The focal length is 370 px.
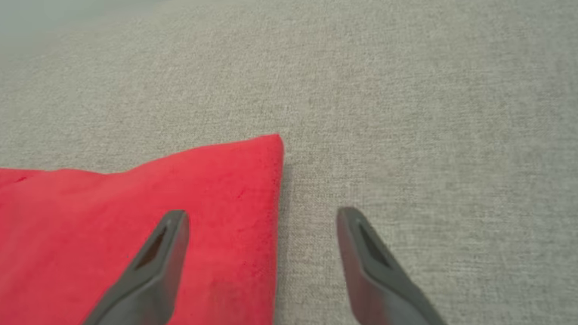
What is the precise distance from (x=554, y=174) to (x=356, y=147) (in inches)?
2.95

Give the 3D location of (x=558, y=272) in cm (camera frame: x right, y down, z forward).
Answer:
(8.7, 3.6, 12.6)

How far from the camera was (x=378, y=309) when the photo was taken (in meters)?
0.080

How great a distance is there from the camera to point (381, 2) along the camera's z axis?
26.3 centimetres

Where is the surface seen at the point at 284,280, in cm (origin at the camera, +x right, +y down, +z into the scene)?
(-0.2, 4.5, 14.0)

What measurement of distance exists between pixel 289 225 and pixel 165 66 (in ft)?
0.568

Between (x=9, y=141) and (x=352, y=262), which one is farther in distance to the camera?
(x=9, y=141)

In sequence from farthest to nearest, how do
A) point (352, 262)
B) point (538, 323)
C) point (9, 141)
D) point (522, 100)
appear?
point (9, 141), point (522, 100), point (538, 323), point (352, 262)

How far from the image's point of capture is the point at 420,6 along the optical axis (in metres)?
0.249

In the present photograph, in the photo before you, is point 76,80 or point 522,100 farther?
point 76,80

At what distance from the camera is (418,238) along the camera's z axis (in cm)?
14.2

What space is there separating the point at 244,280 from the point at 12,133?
233mm

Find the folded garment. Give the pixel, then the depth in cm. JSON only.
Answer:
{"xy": [67, 283], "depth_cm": 13.7}

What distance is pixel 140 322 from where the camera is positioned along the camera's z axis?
0.234ft

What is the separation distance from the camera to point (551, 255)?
0.130 meters

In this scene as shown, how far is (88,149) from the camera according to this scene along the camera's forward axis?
0.711ft

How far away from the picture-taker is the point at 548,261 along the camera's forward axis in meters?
0.129

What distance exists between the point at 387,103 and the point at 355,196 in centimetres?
5.7
